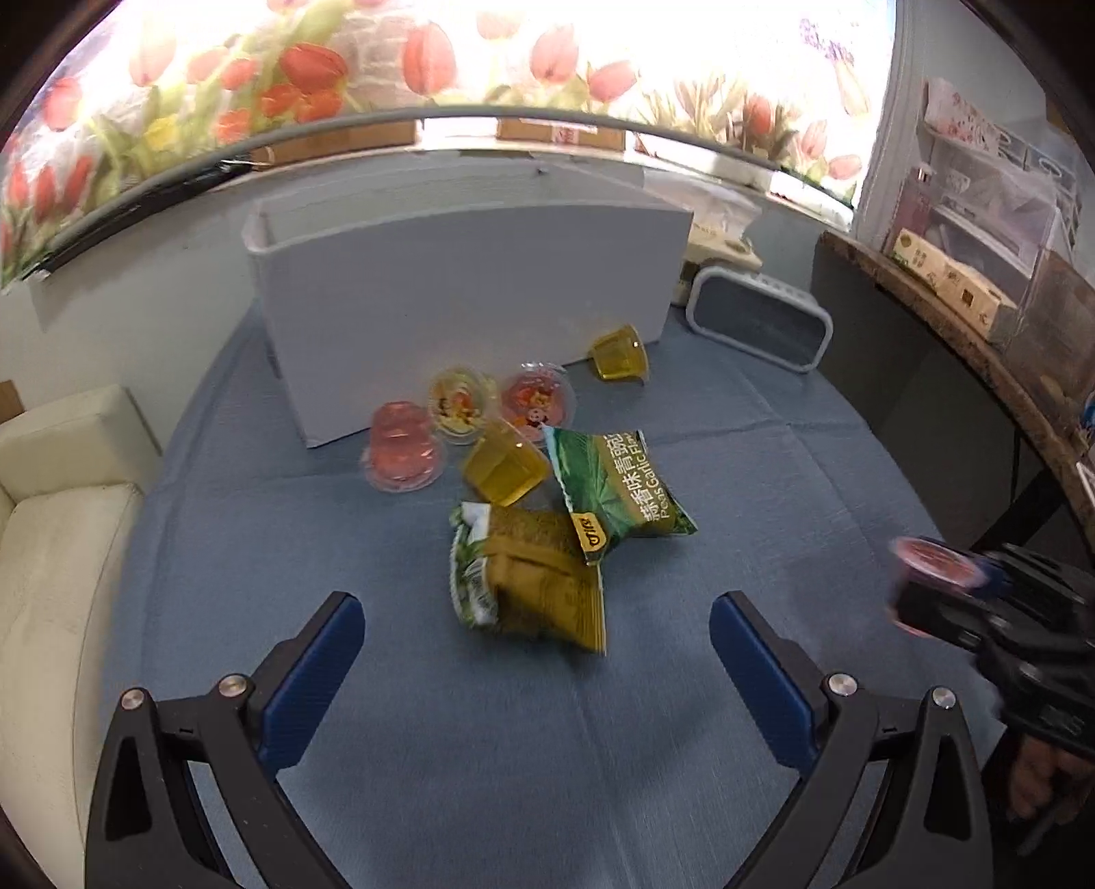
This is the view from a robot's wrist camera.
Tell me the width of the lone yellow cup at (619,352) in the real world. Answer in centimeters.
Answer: 3.8 centimeters
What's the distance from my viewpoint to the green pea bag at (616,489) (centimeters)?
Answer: 19.0 centimeters
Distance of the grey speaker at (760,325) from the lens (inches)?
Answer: 12.8 inches
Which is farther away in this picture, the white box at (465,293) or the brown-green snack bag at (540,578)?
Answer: the white box
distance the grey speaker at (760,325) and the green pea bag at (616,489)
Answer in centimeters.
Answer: 25.4 centimeters
